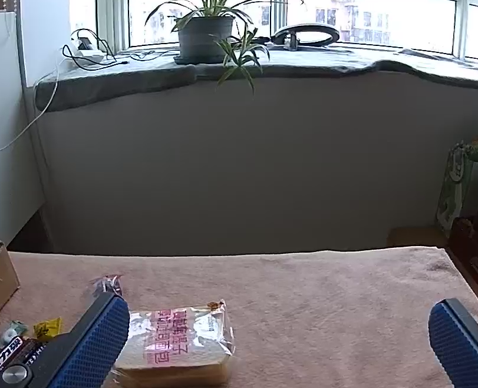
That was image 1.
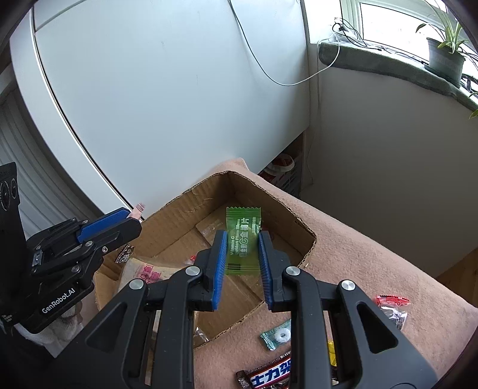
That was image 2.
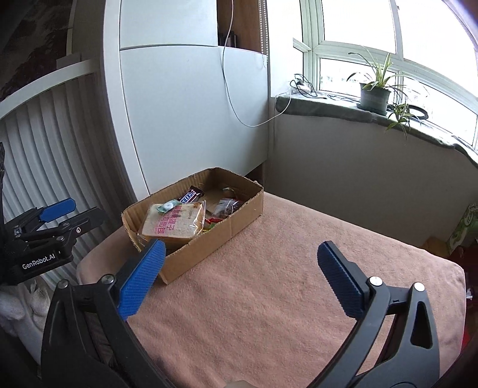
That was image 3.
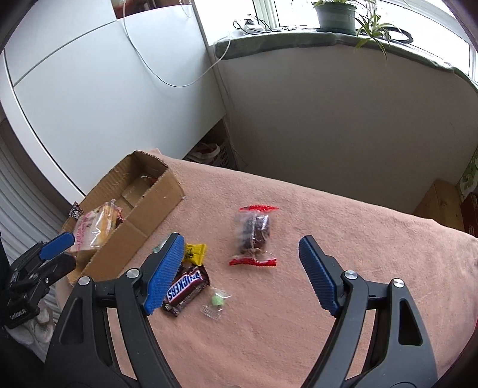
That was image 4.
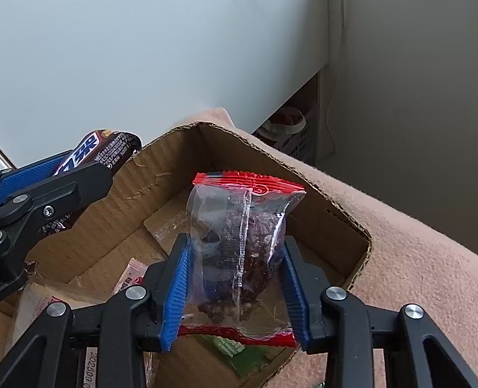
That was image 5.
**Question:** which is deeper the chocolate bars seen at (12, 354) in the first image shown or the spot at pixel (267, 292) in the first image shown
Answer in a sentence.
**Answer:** Between the chocolate bars seen at (12, 354) in the first image shown and the spot at pixel (267, 292) in the first image shown, the one lying at greater depth is the spot at pixel (267, 292) in the first image shown.

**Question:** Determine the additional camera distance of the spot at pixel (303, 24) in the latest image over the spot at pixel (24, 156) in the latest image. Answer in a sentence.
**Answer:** Relative to the spot at pixel (24, 156) in the latest image, the spot at pixel (303, 24) in the latest image is further back by 23.7 cm.

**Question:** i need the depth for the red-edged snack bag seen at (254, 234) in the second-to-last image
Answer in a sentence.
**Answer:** Seen from the camera, the red-edged snack bag seen at (254, 234) in the second-to-last image lies at a depth of 20.3 cm.

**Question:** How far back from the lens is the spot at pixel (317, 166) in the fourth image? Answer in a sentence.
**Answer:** The camera sees the spot at pixel (317, 166) in the fourth image at a depth of 73.1 cm.

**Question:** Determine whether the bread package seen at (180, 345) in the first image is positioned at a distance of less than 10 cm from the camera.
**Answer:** no

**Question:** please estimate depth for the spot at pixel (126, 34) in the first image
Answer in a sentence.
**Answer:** The camera sees the spot at pixel (126, 34) in the first image at a depth of 143.9 cm.

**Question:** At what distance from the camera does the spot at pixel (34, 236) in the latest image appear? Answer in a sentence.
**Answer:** The camera depth at the spot at pixel (34, 236) in the latest image is 8.0 cm.

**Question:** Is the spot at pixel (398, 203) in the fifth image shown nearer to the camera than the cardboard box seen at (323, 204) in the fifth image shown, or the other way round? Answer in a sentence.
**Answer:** The nearer to the camera, of the cardboard box seen at (323, 204) in the fifth image shown and the spot at pixel (398, 203) in the fifth image shown, is the cardboard box seen at (323, 204) in the fifth image shown.

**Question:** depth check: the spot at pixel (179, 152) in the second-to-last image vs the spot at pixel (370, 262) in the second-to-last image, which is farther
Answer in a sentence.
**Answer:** Comparing the spot at pixel (370, 262) in the second-to-last image and the spot at pixel (179, 152) in the second-to-last image, the more distant object is the spot at pixel (179, 152) in the second-to-last image.

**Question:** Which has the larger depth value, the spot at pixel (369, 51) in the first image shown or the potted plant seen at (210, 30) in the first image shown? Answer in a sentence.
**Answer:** Of the spot at pixel (369, 51) in the first image shown and the potted plant seen at (210, 30) in the first image shown, the one with the larger depth is the spot at pixel (369, 51) in the first image shown.

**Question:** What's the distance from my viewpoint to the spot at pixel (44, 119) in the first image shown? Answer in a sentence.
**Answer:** Along the camera's viewing axis, the spot at pixel (44, 119) in the first image shown is 81.3 cm out.

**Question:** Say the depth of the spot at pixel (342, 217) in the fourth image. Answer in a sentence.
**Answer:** Relative to the camera, the spot at pixel (342, 217) in the fourth image sits at a depth of 21.3 cm.

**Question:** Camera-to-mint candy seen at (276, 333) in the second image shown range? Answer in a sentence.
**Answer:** From where the picture was taken, the mint candy seen at (276, 333) in the second image shown is about 15.4 cm away.

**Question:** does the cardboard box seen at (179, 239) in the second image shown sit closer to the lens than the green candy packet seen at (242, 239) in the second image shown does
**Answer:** no

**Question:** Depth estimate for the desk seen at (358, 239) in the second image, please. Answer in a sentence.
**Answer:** The camera depth at the desk seen at (358, 239) in the second image is 20.8 cm.

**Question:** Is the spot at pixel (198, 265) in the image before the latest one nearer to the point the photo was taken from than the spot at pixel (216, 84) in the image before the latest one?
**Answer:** yes

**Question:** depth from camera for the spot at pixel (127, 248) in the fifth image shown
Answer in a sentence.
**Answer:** The image puts the spot at pixel (127, 248) in the fifth image shown at a depth of 21.3 cm.

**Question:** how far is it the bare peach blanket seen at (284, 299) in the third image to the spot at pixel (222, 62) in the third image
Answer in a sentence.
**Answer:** The estimated distance from the spot at pixel (222, 62) in the third image to the bare peach blanket seen at (284, 299) in the third image is 61.8 cm.

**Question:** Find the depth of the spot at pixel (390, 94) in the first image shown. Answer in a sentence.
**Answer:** In camera coordinates, the spot at pixel (390, 94) in the first image shown has a depth of 78.8 cm.

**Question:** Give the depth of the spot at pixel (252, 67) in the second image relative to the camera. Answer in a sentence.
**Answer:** Along the camera's viewing axis, the spot at pixel (252, 67) in the second image is 33.0 cm out.

